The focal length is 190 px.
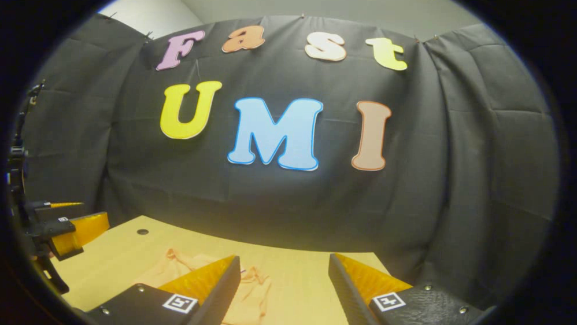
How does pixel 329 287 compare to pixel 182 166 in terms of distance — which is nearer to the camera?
pixel 329 287

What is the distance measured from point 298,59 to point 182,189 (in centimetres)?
82.6

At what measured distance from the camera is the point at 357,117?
0.677 metres

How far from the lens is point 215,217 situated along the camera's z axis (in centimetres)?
68.1

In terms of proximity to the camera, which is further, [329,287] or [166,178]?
[166,178]

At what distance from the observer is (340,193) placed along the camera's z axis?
2.198 feet

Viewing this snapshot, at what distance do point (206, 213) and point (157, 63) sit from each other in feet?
3.422

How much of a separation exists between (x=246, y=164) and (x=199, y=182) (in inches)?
8.54

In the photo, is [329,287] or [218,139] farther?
[218,139]

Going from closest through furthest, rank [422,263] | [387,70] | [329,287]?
[329,287] < [422,263] < [387,70]

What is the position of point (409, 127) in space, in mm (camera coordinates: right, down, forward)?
(514, -181, 659)

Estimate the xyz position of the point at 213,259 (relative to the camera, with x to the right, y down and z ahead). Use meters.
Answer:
(-0.244, 0.354, 0.487)

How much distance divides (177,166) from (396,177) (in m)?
0.917

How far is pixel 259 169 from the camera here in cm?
68.5

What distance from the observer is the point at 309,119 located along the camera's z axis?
68.5cm

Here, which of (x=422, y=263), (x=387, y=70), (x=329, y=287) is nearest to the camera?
(x=329, y=287)

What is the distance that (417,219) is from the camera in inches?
24.92

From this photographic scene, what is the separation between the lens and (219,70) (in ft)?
2.399

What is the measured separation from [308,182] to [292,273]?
14.52 inches

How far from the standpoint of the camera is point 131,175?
70.1 cm

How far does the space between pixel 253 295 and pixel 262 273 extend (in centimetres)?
11.3

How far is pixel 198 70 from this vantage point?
0.735 m

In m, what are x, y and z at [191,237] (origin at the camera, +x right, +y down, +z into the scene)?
(-0.391, 0.335, 0.608)
